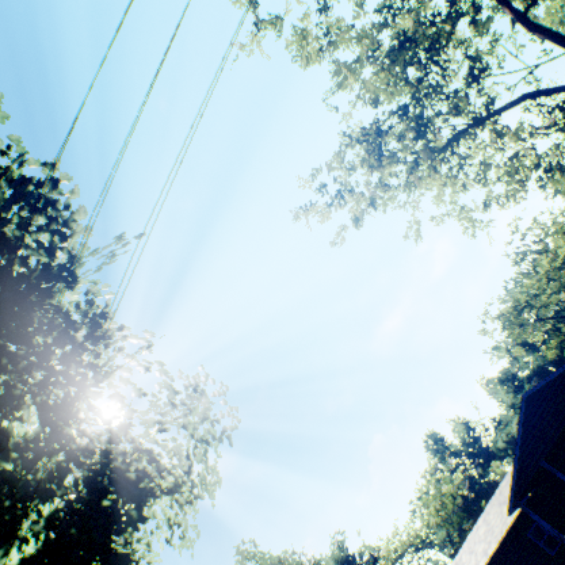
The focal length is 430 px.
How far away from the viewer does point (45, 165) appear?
1072cm

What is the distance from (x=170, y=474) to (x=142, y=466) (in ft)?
20.8

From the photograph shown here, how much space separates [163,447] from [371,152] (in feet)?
52.8

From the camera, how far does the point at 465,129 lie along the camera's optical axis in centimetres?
2119

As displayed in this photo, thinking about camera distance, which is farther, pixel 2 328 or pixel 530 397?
pixel 530 397

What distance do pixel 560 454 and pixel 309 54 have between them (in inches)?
1009

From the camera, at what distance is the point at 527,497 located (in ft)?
75.4

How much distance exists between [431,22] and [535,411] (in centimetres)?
1904

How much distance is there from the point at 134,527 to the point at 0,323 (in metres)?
5.75

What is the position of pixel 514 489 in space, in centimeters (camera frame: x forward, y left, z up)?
(2052, -1173, -1045)

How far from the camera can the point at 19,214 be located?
33.7 feet

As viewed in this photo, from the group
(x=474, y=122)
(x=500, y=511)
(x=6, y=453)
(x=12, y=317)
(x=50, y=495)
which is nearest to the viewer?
(x=50, y=495)

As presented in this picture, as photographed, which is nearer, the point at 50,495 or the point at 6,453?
the point at 50,495

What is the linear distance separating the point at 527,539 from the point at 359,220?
848 inches

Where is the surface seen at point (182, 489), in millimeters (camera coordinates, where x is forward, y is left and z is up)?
(17122, 3800, -8113)

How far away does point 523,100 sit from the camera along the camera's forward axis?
18.2 m

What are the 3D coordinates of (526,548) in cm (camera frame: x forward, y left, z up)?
(2422, -1466, -1590)

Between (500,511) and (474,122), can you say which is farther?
(500,511)

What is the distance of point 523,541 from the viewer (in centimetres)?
2438

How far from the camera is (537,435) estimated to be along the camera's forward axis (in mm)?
20652

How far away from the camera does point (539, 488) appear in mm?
24245

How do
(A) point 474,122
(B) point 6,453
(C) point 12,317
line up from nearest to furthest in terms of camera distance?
(C) point 12,317 → (B) point 6,453 → (A) point 474,122

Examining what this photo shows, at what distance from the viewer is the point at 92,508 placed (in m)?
10.9
